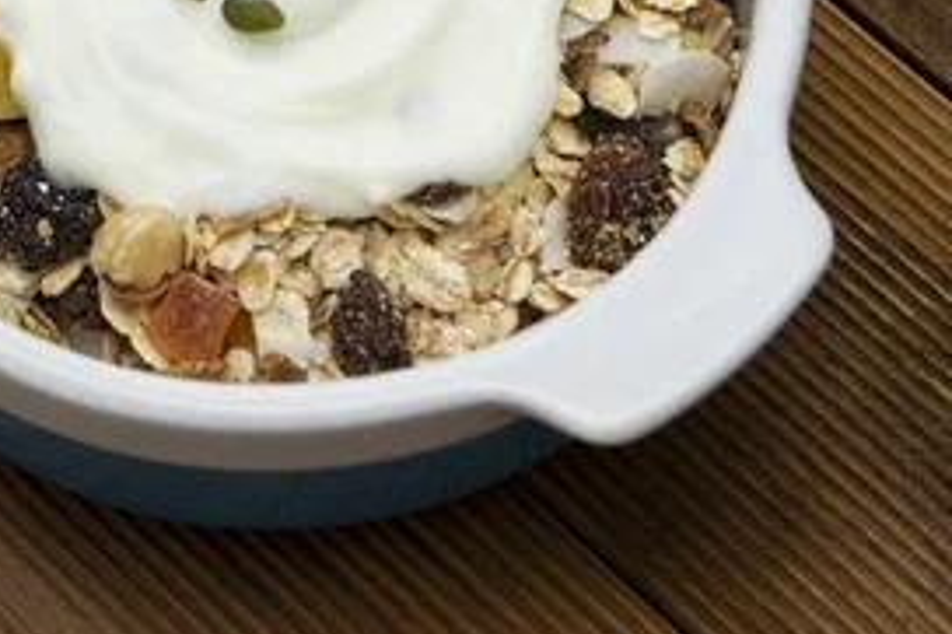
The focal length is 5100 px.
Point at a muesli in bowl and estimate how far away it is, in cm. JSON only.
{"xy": [281, 15], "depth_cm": 67.1}
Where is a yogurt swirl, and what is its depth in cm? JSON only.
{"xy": [348, 40], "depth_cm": 67.4}
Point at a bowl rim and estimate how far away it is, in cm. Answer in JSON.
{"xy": [236, 401], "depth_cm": 63.4}
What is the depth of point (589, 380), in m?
0.630
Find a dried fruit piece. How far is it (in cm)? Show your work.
Position in the image: (617, 204)
Endpoints: (596, 267), (638, 141)
Apparent size = √((638 - 596)² + (267 - 141)²) = 133 px
Physical size ≈ 1.7 cm
Distance from the camera = focal length × physical size / apparent size = 5100 × 1.7 / 133 = 65.2 cm
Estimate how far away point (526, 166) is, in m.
0.679
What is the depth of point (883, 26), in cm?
73.8
